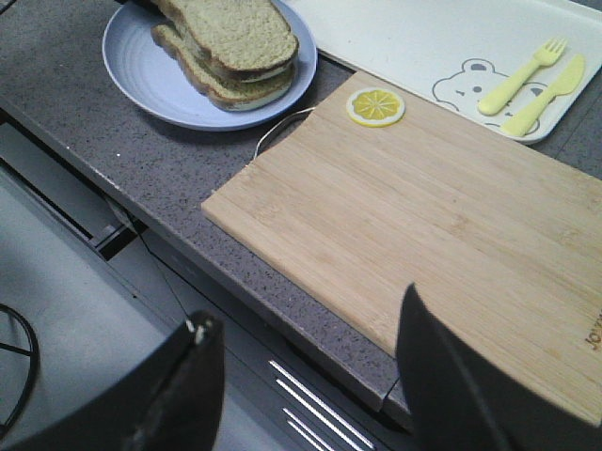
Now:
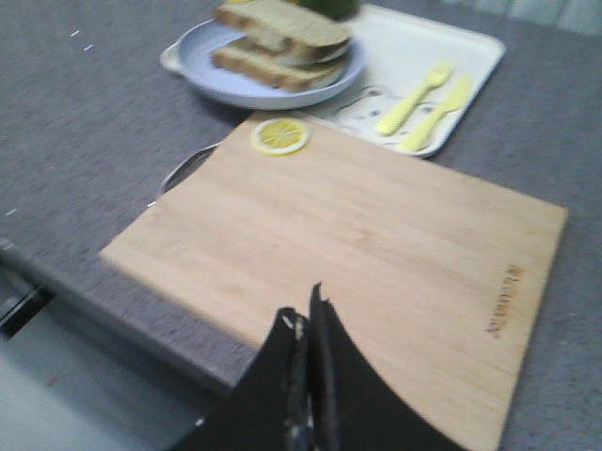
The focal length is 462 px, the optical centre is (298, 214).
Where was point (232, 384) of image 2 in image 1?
[319, 347]
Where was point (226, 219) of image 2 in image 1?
[319, 187]
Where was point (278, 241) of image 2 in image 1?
[371, 215]
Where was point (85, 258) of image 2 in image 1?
[186, 207]
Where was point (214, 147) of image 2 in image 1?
[309, 112]
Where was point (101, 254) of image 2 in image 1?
[200, 205]
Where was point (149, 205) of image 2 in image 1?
[246, 164]
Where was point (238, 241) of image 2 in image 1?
[330, 211]
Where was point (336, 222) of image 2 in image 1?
[431, 203]
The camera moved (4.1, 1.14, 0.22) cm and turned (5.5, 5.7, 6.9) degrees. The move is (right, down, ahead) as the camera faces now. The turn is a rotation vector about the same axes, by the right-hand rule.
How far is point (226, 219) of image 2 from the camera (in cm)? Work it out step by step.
Match in image 1: (319, 187)
Lens distortion: small
With the camera's turn undone = (319, 187) rotated by (-5.5, -5.7, -6.9) degrees = (272, 232)
Parallax in x = 272 − 226 = 46 px
Pixels from centre = 272 − 298 = -26 px
Depth = (focal length × move right − pixels from centre × move ahead) / parallax = (462 × 4.1 − (-26) × 0.22) / 46 = (1894.2 − (-5.72)) / 46 = 1899.92 / 46 = 41.3 cm
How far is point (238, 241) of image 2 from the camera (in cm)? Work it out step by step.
Match in image 1: (330, 211)
Lens distortion: small
With the camera's turn undone = (330, 211) rotated by (-5.5, -5.7, -6.9) degrees = (286, 254)
Parallax in x = 286 − 238 = 48 px
Pixels from centre = 286 − 298 = -12 px
Depth = (focal length × move right − pixels from centre × move ahead) / parallax = (462 × 4.1 − (-12) × 0.22) / 48 = (1894.2 − (-2.64)) / 48 = 1896.84 / 48 = 39.5 cm
